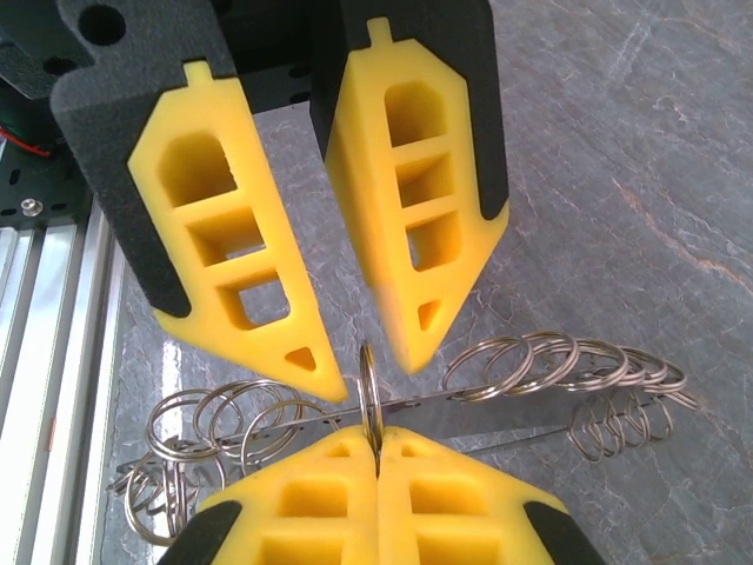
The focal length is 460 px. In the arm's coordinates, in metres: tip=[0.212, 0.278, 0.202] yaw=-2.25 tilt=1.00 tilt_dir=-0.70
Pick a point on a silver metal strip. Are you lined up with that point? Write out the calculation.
Silver metal strip: at (32, 403)
Spot straight below the gripper: (369, 516)
Offset right in the image ≈ -0.209 m
Offset up in the image ≈ 0.060 m
Image right, in the arm's axes = (cos(yaw), sin(yaw)) = (cos(-2.25), sin(-2.25)) = (-0.628, -0.778)
Image up, in the arm's axes = (-sin(yaw), cos(yaw)) = (0.778, -0.628)
Move = offset right × image right + offset up × image up = -0.209 × (-0.628, -0.778) + 0.060 × (0.778, -0.628) = (0.178, 0.125) m
Target = tip + move = (0.212, 0.278) + (0.178, 0.125) = (0.390, 0.403) m
Length of the move = √(0.178² + 0.125²) = 0.218 m
Lined up (within 0.02 m)? 0.218 ≥ 0.02, so no
